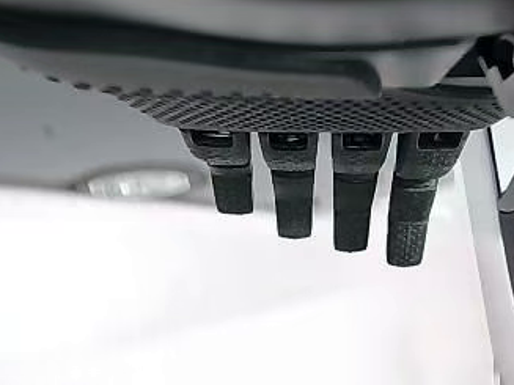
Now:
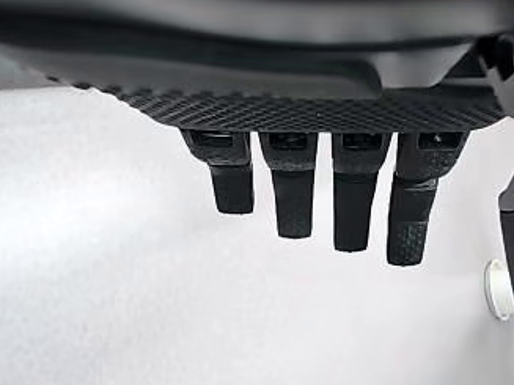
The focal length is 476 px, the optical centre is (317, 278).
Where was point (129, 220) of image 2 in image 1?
[36, 328]
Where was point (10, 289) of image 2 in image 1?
out of view
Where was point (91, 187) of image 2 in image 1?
[2, 289]
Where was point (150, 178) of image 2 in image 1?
[72, 286]
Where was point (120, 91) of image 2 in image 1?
on the gripper
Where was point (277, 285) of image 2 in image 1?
out of view
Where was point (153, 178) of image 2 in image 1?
[75, 287]
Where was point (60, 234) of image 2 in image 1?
out of view
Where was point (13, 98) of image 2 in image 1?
out of view
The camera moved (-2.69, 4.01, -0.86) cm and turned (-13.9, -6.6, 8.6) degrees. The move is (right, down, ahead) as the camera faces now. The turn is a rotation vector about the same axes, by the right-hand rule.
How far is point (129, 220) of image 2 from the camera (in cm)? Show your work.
In image 1: (36, 328)
Lens distortion: small
With the camera's turn undone = (36, 328) rotated by (13.9, 6.6, -8.6) degrees = (108, 248)
Shift in y = 248 - 220 = 28 px
Pixels from centre = 248 - 278 = -30 px
Depth = (focal length * move down - pixels from centre * move ahead) / shift = (476 * 4.01 - (-30) * (-0.86)) / 28 = (1908.76 - 25.8) / 28 = 1882.96 / 28 = 67.2 cm
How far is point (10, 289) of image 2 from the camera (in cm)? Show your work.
In image 1: out of view, so can't triangulate
Depth ≈ 54.6 cm
